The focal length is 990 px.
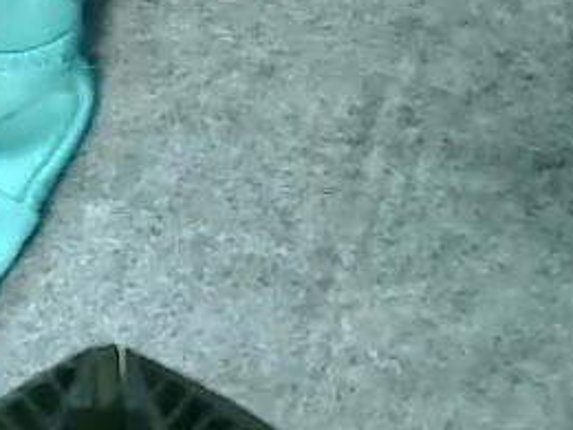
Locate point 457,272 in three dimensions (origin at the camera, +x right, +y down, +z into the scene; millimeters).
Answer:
(41, 14, 247)

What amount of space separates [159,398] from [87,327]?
0.458ft

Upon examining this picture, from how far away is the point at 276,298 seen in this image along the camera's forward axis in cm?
25.1

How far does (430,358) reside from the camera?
24.7 centimetres

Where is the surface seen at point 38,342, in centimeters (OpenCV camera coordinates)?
(-6.5, 3.4, 25.7)

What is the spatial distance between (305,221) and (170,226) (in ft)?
0.11

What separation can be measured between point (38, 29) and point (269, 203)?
0.234 ft

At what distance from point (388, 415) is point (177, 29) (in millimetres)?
110

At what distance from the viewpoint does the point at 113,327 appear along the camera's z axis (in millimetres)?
255

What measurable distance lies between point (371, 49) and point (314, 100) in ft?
0.06

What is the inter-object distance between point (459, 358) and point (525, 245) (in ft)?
0.10

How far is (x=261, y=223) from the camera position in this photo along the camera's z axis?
9.87 inches

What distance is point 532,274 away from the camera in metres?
0.24

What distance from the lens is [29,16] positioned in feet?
0.77

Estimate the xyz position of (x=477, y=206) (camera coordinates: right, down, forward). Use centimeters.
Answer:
(4.6, -0.2, 24.6)

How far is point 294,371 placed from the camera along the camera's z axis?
0.25 m

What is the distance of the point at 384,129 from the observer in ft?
0.81

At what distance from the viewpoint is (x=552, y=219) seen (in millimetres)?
245
